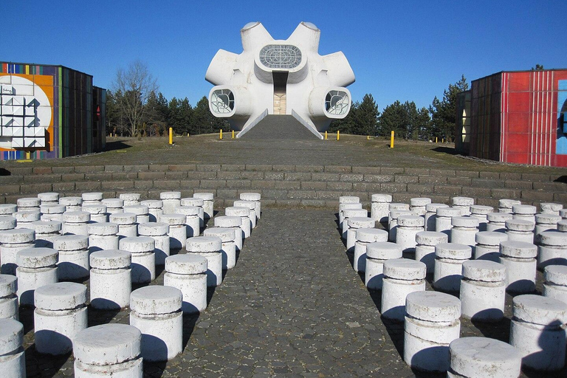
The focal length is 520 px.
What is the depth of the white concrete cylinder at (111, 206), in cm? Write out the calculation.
Endpoints: (101, 202), (123, 202)
True size ≈ 38.0 cm
Size in the image = 123 - 101 = 22 px
Depth = focal length * true size / size in the image = 520 * 38.0 / 22 = 898.2 cm
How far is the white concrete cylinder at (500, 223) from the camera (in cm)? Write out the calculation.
Endpoints: (487, 218), (512, 218)
True size ≈ 37.8 cm
Size in the image = 512 - 487 = 25 px
Depth = focal length * true size / size in the image = 520 * 37.8 / 25 = 786.2 cm
